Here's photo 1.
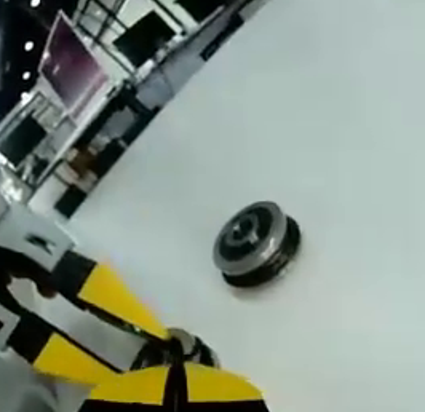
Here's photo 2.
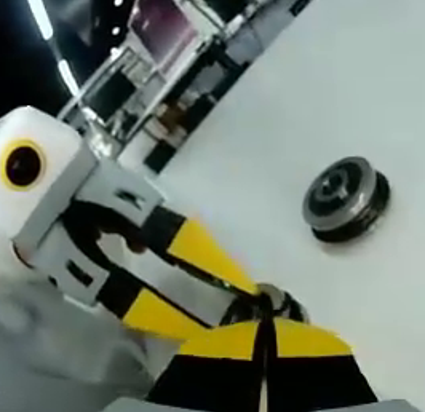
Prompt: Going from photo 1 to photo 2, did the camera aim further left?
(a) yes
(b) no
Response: (a)

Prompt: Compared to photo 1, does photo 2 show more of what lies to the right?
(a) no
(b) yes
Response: (a)

